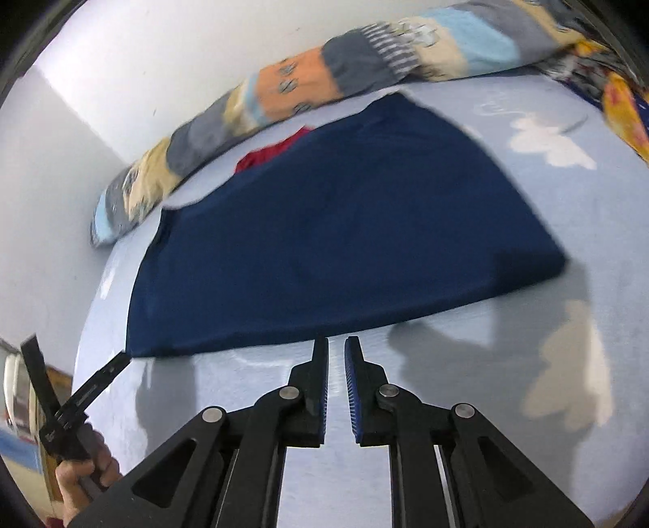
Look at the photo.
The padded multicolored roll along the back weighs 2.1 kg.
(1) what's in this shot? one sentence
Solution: A navy cloth item lies flat on a pale blue patterned sheet with a multicolored padded roll behind it, while black gripper jaws and part of someone's hand show at the bottom.
(2) Camera-to-spot at <289, 477> range (cm)? Roughly is fine. Just the number.
Solution: 13
(3) How far back from the lens is the garment seen at <345, 228> (cm)? Roughly is fine. Just the number.
Solution: 21
(4) which of the spot at <542, 319> and the spot at <359, 270> does the camera see from farther away
Solution: spot at <359, 270>
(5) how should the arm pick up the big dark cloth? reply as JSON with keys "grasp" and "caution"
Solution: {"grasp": "pinch the near edge of the navy cloth and lift slowly", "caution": "don't catch the bedding underneath"}
(6) what is distance between the spot at <542, 319> and the garment seen at <345, 228>
Measure in cm. Roughly is fine. Just the number.
Solution: 17
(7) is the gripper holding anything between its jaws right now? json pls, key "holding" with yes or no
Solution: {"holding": "no"}
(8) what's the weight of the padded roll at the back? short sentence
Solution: The padded roll weighs 2.1 kg.
